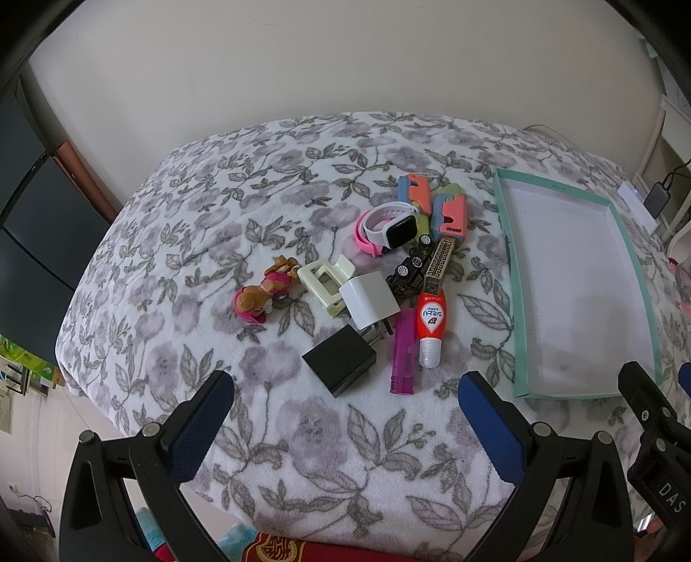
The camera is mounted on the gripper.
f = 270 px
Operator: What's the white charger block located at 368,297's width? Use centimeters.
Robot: 4.1
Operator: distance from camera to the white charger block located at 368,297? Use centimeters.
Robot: 21.9
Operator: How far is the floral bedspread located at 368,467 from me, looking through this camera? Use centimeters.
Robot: 18.8
